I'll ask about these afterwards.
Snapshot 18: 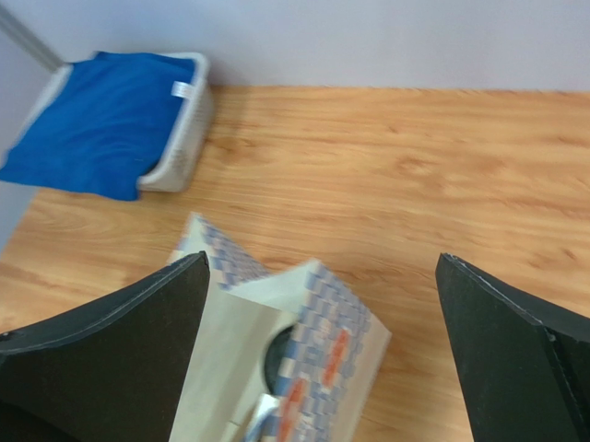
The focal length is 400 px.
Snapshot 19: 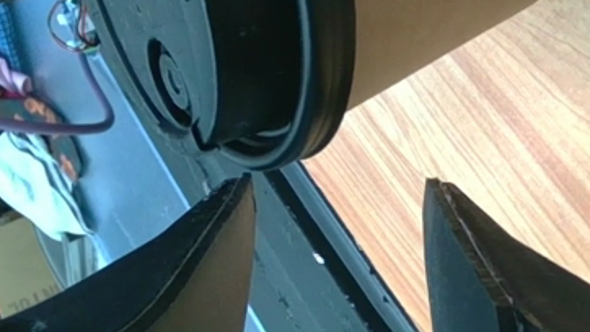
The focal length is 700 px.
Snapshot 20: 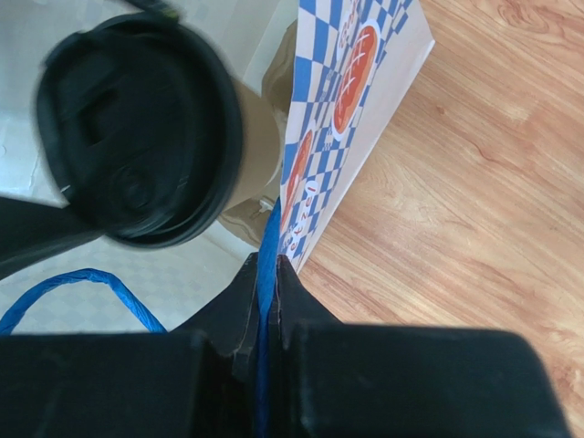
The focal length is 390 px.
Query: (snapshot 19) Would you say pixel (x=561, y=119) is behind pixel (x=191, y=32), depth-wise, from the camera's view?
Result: Yes.
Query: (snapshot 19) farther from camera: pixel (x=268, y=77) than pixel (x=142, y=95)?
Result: No.
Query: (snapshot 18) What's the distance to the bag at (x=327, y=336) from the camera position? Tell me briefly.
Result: It's 12 in away.
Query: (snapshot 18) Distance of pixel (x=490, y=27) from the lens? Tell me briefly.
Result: That's 20 in.
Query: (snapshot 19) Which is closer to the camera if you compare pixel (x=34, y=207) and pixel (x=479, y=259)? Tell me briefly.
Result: Pixel (x=479, y=259) is closer to the camera.
